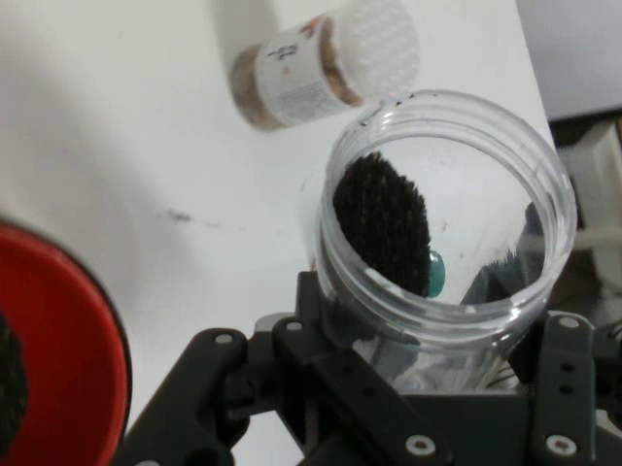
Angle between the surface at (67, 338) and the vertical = 27°
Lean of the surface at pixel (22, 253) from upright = 28°
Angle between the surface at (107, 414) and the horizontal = 59°
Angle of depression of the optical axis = 45°
